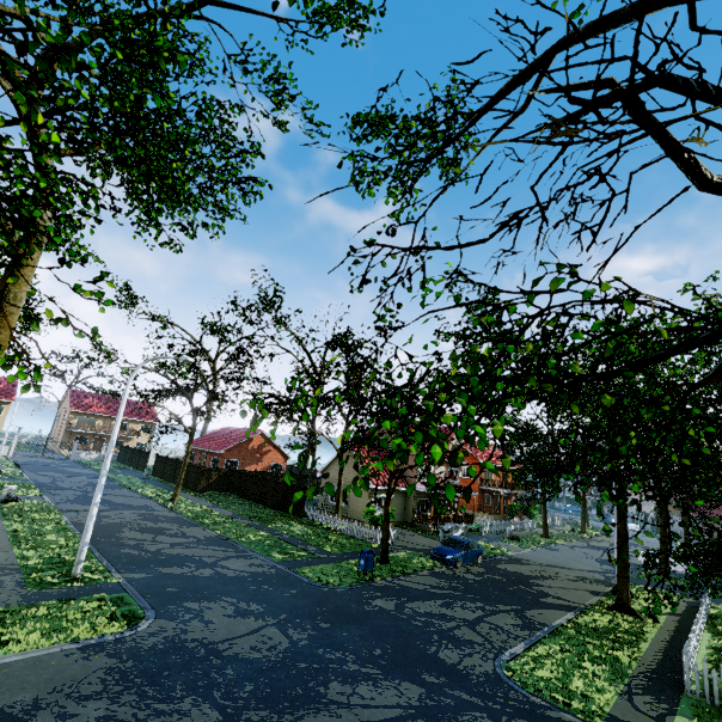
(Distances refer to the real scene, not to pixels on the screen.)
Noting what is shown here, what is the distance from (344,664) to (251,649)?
2682mm

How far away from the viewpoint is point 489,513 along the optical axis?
148 ft

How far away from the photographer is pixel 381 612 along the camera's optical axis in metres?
14.8

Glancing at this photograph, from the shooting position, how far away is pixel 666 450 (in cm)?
882

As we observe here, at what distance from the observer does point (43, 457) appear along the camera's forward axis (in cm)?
4988

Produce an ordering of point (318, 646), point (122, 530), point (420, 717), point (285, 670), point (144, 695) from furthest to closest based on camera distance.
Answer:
point (122, 530) → point (318, 646) → point (285, 670) → point (420, 717) → point (144, 695)

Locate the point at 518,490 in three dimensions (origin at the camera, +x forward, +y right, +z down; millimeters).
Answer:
(49195, 19966, 16578)

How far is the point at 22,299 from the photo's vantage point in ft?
52.2

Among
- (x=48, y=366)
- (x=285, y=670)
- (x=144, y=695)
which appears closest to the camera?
(x=48, y=366)

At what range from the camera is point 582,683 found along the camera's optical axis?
11537 millimetres

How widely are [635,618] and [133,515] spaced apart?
28.5 m

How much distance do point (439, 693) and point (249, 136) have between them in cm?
2275

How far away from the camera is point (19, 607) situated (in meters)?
11.1

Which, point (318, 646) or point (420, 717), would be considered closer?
point (420, 717)

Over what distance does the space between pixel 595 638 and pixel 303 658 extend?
38.0 ft

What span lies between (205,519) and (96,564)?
11.0m

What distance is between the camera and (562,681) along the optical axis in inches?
451

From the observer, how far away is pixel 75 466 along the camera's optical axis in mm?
44578

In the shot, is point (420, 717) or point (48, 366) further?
point (420, 717)

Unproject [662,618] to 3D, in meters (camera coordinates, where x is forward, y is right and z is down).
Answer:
(18.50, 14.32, 12.27)

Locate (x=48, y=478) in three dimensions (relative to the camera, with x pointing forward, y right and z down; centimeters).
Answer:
(3396, -2823, 1065)

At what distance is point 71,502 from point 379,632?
79.5 feet

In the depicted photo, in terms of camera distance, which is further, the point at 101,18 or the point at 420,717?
the point at 101,18
